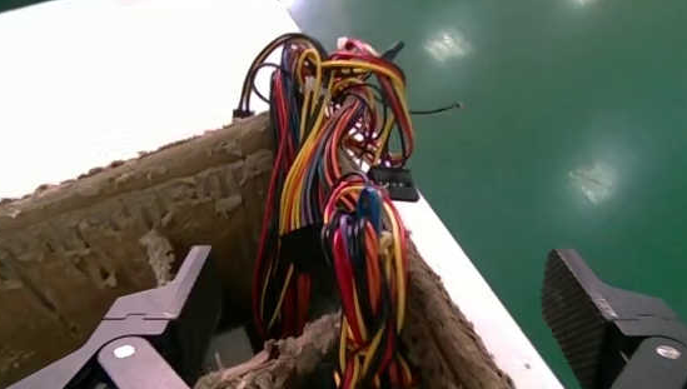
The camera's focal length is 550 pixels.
What's the length of the vector from point 267,156 to point 117,48 in inches? Format: JSON
Answer:
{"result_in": 23.3}
What's the camera's distance to point 340,116 in inches? Format: JSON
Answer:
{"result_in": 9.6}
Is point 220,151 further back in the scene than point 184,60? Format: JSON
Answer:
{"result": false}
How far back from the lens is point 267,156 in inches? Format: JSON
Answer:
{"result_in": 10.2}
Compared with point 499,116, is point 388,250 closer to the camera? Format: JSON
Answer:
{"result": true}
At what distance from the camera does point 117,48 appear in inches? Format: JSON
Answer:
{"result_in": 29.7}
